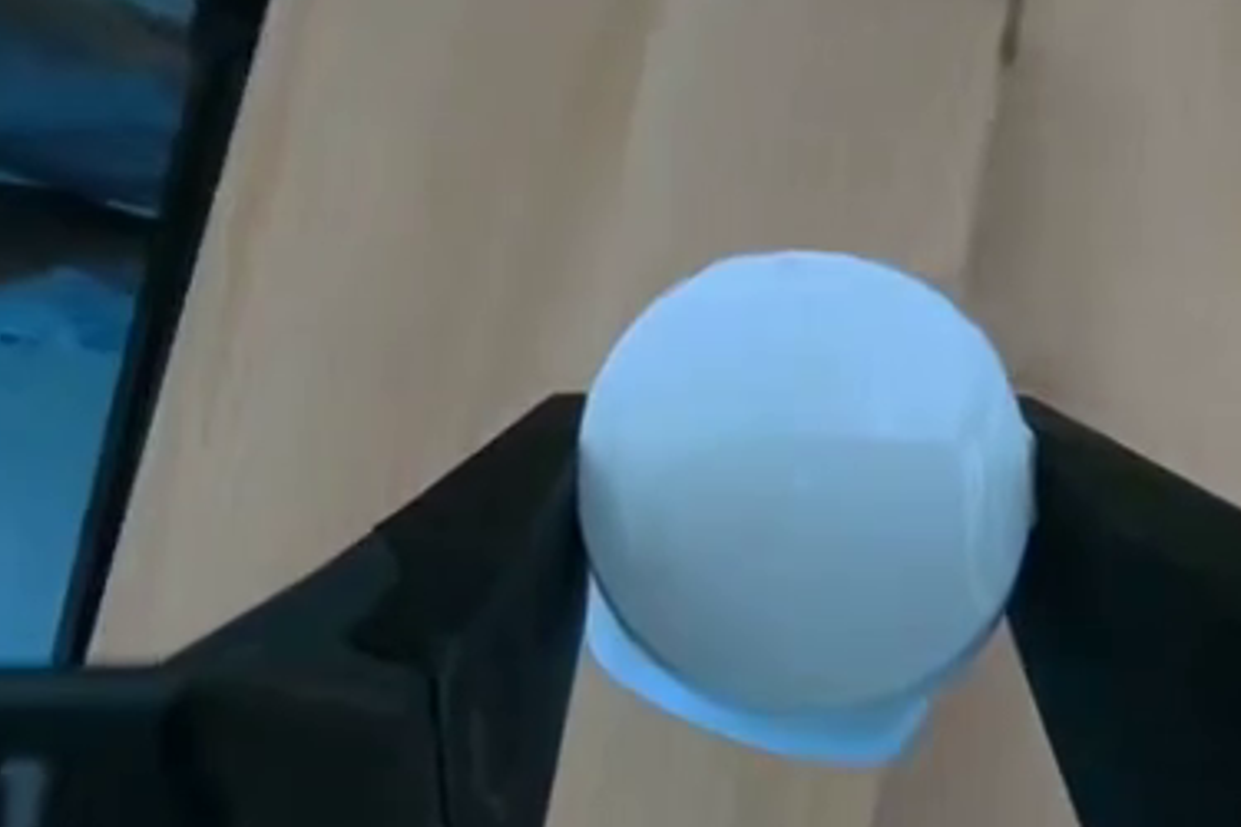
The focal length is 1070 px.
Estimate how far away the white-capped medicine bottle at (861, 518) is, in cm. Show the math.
True span ~ 3.7 cm
Opposite edges: (582, 436), (1020, 565)
Apparent span = sqrt((1020 - 582)**2 + (565 - 436)**2) = 457 px
Distance from the camera = focal length * true span / apparent span = 1070 * 3.7 / 457 = 8.7 cm
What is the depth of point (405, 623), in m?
0.061
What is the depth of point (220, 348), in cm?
27.5
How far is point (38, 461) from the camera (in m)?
1.262
